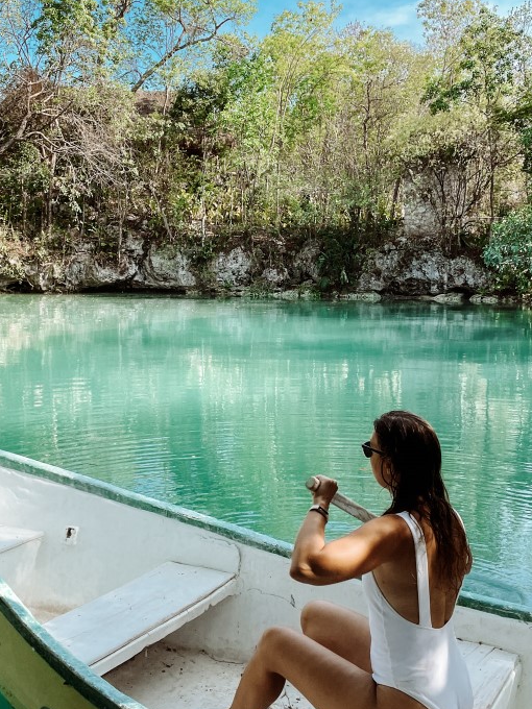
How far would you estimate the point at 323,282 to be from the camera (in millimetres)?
22397

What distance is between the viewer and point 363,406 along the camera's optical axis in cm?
784

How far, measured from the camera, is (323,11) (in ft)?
73.3

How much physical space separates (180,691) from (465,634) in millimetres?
1028

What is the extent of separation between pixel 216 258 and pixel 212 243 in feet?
1.60

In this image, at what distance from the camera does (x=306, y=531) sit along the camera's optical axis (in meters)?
1.79

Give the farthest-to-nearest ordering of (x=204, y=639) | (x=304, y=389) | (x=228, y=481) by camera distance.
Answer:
(x=304, y=389) → (x=228, y=481) → (x=204, y=639)

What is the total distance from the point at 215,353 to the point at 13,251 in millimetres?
12713

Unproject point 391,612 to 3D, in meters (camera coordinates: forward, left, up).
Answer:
(1.75, -0.29, -0.60)

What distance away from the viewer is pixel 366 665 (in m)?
2.03

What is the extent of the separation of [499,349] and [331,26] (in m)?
15.0

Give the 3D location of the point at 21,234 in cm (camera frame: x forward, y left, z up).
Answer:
(2256, 762, 377)

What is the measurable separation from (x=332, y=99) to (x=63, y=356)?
15.3 m

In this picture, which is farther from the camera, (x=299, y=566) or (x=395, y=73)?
(x=395, y=73)

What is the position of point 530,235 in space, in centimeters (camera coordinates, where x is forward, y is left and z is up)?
(1276, -467, 211)

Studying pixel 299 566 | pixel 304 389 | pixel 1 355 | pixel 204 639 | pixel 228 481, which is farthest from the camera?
pixel 1 355

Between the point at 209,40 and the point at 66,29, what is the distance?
480 centimetres

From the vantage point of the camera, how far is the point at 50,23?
21.0 metres

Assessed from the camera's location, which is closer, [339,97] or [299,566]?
[299,566]

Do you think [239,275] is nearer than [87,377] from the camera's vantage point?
No

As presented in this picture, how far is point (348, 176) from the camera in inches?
876

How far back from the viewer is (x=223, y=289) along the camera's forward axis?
23487mm

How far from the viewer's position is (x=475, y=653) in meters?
2.18
